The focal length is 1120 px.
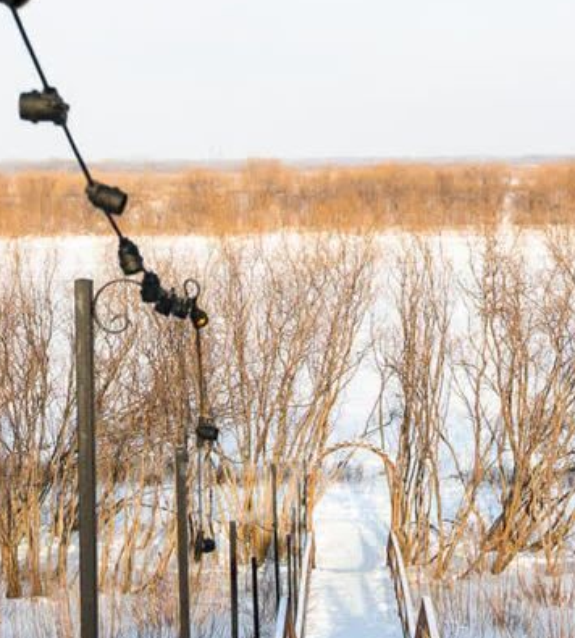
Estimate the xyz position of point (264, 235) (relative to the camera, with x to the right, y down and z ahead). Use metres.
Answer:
(-0.49, -1.75, 23.34)

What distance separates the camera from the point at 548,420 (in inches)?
696

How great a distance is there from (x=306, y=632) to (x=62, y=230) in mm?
24708

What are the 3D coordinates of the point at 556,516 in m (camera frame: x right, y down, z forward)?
(4.37, 3.20, 18.49)

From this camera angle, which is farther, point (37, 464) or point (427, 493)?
point (427, 493)

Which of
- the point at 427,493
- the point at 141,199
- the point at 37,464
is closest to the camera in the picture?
the point at 37,464

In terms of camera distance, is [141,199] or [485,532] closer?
[485,532]

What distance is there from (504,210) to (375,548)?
1504 centimetres

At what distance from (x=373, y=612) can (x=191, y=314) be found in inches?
390

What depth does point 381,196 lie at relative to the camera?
36.7 metres

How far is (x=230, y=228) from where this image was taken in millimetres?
22981

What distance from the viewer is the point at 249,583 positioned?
16038mm

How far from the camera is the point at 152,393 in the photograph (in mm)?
16984

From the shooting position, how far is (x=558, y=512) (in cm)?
1831

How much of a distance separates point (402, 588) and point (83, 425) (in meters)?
9.20

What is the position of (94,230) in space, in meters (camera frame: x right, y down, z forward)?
(-5.58, -2.57, 32.14)

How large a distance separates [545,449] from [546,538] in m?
1.35

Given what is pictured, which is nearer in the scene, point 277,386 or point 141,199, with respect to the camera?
point 277,386

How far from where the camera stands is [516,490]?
17203 mm

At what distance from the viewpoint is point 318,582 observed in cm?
1669

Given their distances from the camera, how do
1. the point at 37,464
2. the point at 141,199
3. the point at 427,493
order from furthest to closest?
1. the point at 141,199
2. the point at 427,493
3. the point at 37,464

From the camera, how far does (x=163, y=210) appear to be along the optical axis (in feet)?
104

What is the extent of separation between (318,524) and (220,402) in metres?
4.27
